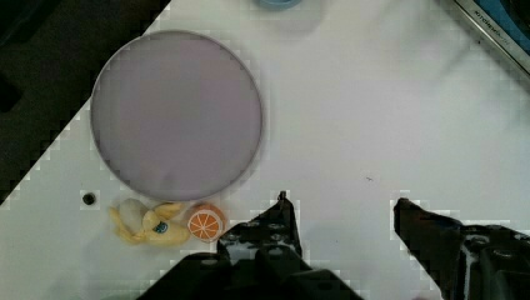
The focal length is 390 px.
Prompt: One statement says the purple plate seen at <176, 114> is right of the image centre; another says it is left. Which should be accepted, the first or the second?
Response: the second

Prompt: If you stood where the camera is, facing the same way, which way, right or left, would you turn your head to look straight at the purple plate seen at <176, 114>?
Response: left

